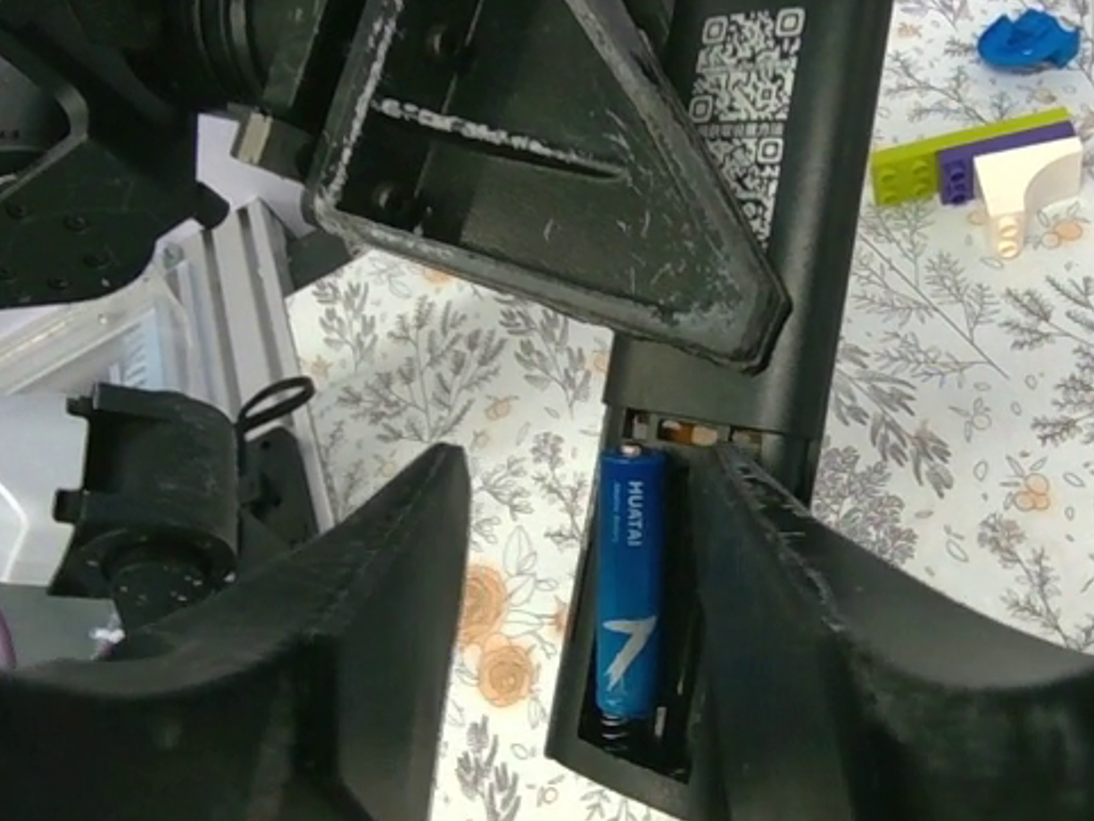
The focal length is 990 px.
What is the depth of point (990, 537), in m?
0.406
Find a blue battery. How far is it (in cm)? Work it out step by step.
Pixel: (633, 469)
Endpoints: (625, 722), (631, 444)
Span in pixels = √((631 − 625)² + (722 − 444)²) = 278 px
True span ≈ 4.3 cm
Distance from the camera = focal length × true span ÷ span in pixels = 990 × 4.3 ÷ 278 = 15.3 cm
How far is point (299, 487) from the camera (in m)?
0.533
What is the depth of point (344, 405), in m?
0.566
